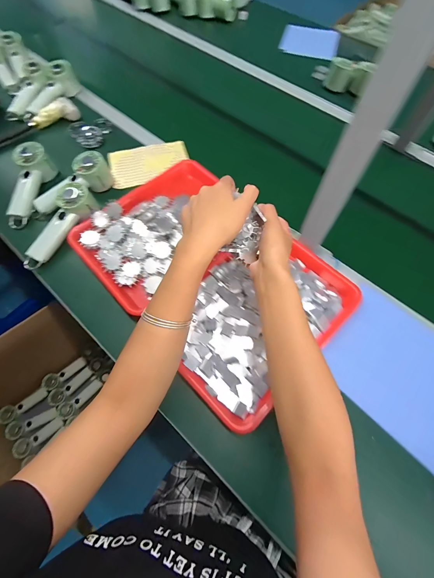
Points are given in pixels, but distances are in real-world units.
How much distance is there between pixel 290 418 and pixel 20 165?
28.09 inches

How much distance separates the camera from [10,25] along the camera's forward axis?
1166mm

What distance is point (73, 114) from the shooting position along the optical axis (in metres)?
0.702

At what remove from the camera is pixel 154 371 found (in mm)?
324

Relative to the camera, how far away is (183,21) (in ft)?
3.368

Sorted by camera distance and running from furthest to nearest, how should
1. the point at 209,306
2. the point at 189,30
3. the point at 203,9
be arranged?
the point at 189,30 > the point at 203,9 > the point at 209,306

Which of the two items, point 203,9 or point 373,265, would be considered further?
point 203,9

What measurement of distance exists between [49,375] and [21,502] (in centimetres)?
95.2

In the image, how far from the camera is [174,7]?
0.987 metres

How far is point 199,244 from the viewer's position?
33.0 centimetres

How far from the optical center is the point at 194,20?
3.298ft

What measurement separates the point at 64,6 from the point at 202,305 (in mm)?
1699

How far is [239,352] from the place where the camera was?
1.527 ft

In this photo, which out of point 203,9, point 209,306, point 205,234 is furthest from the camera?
point 203,9

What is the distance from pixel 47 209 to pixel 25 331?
44.1cm

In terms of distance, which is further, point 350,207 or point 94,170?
point 350,207

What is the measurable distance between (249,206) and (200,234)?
0.253ft

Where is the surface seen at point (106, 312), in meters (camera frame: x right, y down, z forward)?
(-0.261, 0.057, 0.645)

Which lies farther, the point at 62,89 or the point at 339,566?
the point at 62,89

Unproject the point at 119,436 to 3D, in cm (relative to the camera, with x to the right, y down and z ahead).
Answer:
(-10.7, 16.2, 29.9)

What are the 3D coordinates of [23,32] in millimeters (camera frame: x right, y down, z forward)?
(-868, -1155, 1223)

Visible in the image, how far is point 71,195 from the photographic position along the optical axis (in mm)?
546

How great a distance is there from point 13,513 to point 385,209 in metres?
0.837
